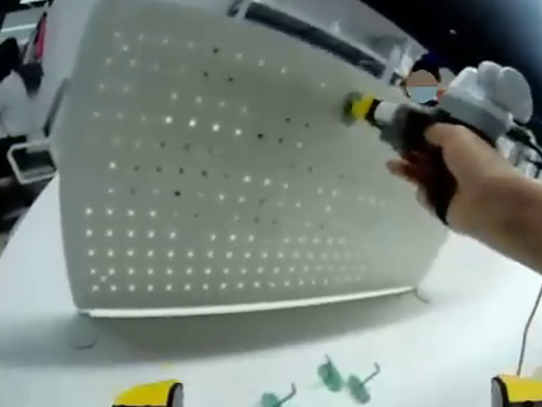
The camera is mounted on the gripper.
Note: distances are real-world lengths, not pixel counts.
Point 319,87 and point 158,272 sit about 29.2 centimetres from each other.
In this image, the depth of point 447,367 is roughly 36.7 centimetres.
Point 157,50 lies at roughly 23.2 centimetres from the camera.
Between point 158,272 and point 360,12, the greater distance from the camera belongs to point 360,12.
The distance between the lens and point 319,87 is 30.9 centimetres.
